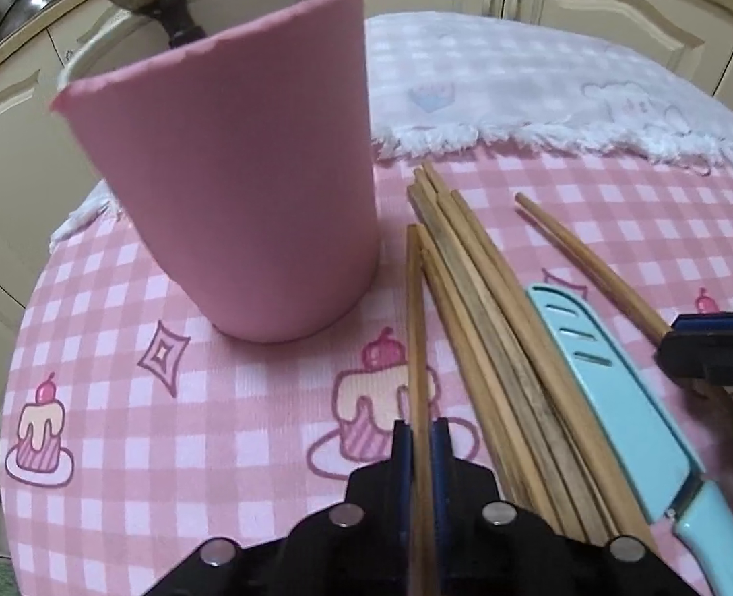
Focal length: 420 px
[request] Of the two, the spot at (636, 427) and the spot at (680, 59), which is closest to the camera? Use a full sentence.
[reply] Between the spot at (636, 427) and the spot at (680, 59), the one closer to the camera is the spot at (636, 427).
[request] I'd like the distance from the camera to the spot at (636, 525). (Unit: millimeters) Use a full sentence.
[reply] The spot at (636, 525) appears at a camera distance of 94 millimeters.
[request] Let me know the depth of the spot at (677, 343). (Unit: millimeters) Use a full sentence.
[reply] Relative to the camera, the spot at (677, 343) sits at a depth of 116 millimeters.
